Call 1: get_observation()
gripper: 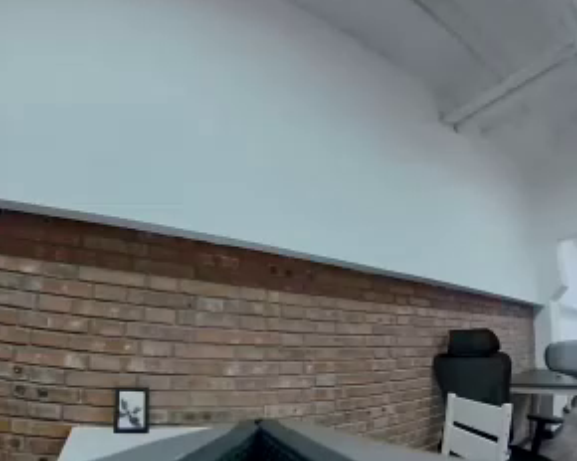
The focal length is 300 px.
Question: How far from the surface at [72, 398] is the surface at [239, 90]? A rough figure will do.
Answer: 1.4 meters.

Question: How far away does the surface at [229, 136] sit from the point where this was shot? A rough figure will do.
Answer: 1.2 meters.

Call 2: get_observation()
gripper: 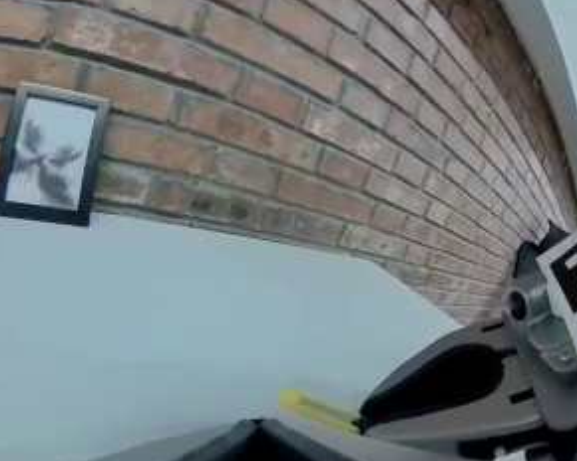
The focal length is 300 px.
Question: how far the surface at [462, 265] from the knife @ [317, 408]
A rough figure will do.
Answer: 1.0 meters.

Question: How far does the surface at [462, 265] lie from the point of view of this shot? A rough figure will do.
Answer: 1.0 meters.

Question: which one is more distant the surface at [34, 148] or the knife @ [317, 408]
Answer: The surface at [34, 148].

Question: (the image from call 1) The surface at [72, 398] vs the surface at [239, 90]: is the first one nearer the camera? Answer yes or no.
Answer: Yes.

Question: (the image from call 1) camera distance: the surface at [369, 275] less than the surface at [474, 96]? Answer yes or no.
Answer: Yes.

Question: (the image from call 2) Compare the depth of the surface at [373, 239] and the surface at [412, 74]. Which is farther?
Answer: The surface at [373, 239].

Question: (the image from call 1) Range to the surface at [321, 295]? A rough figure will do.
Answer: 1.3 meters.

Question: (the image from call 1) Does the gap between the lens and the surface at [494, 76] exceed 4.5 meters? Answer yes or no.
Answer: No.

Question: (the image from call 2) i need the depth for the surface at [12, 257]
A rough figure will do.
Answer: 0.2 meters.

